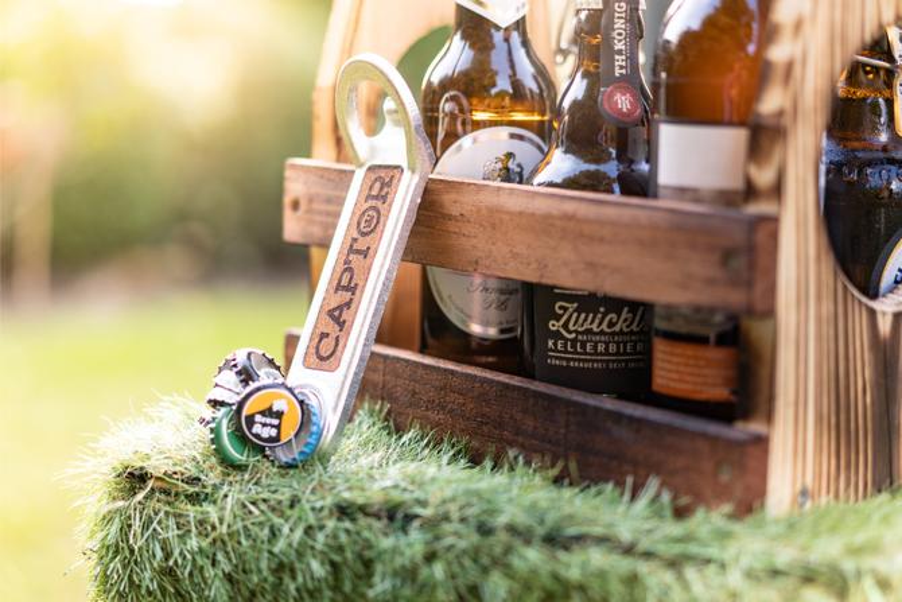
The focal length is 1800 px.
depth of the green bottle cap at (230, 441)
81.7 centimeters

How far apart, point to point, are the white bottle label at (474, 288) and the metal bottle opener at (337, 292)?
8.4 centimeters

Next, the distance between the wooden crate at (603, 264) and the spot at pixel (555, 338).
7.4 centimeters

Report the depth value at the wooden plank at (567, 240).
79.6 centimeters

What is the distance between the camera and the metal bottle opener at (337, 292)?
86.3 centimeters

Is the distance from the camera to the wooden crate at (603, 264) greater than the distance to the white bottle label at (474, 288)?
nope

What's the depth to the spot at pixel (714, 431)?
75.6 centimeters

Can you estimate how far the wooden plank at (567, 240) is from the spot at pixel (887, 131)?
21.1 centimeters

